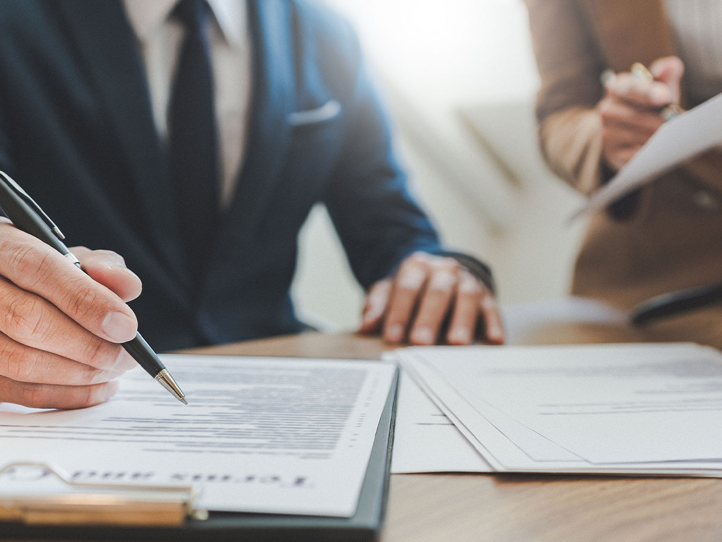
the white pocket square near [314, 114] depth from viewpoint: 99.2 centimetres
